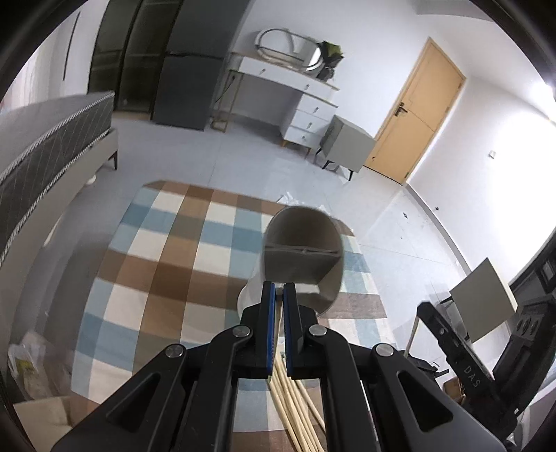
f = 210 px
Straight-line distance, the dark fridge seen at (188, 87) to the white dresser seen at (295, 104)? In m, please. Just the number.
Answer:
0.93
Is the camera closer to the grey utensil holder seen at (303, 257) than to the checked tablecloth seen at (156, 278)? Return a boolean.
Answer:
true
In this image, which is closer: the white dresser seen at (295, 104) or the surface at (449, 205)?
Answer:
white dresser seen at (295, 104)
Tell me how far into the scene the surface at (337, 121) sits, measured from the camera. In m, please. Just the number.
Answer:
1.66
Tell me the distance from the camera to the door seen at (417, 115). In m, please. Just the number.
Answer:
2.01
How far do you reckon the door seen at (417, 115) is from the grey utensil holder seen at (303, 257)? In m, please. Just the number.
Answer:
2.98
Is the gap between the camera and the dark fridge seen at (188, 87) smaller than 0.7 metres? Return a boolean.
Answer:
false
